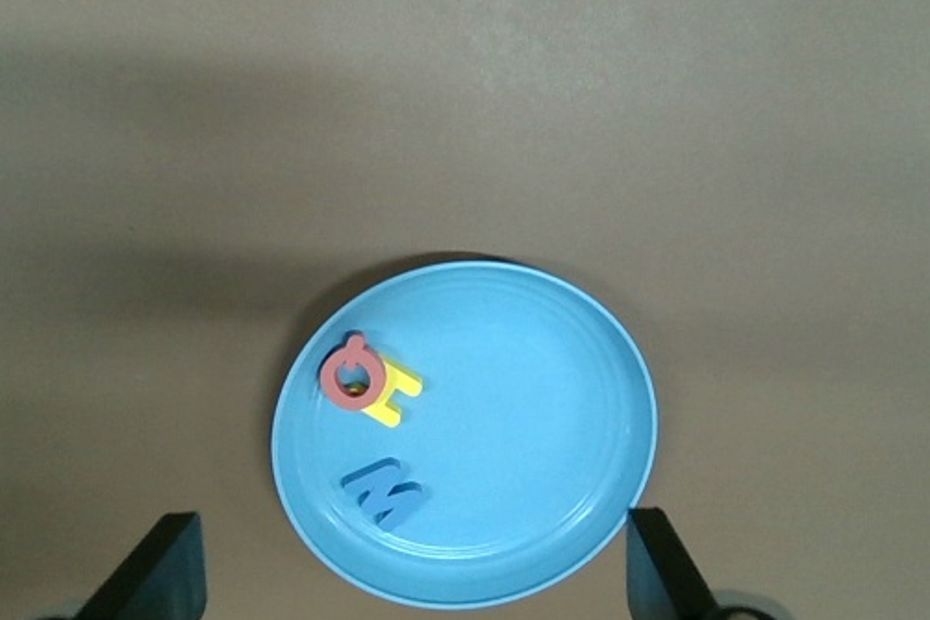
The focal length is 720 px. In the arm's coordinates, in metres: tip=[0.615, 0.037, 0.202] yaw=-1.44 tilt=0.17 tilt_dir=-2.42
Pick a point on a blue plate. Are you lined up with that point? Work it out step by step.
Blue plate: pixel (554, 422)
Where the gripper would land: (400, 282)
Gap right in the picture ≈ 0.080 m
Gap up in the picture ≈ -0.086 m
Picture right, in the arm's axes = (cos(yaw), sin(yaw)) = (cos(-1.44), sin(-1.44)) = (0.130, -0.991)
Picture up, in the arm's axes = (-sin(yaw), cos(yaw)) = (0.991, 0.130)
Move = gap right × picture right + gap up × picture up = 0.080 × (0.130, -0.991) + (-0.086) × (0.991, 0.130) = (-0.075, -0.090) m
Target = tip + move = (0.615, 0.037) + (-0.075, -0.090) = (0.540, -0.053) m
Length of the move = √((-0.075)² + (-0.090)²) = 0.117 m
Lined up (within 0.02 m)? 0.117 ≥ 0.02, so no
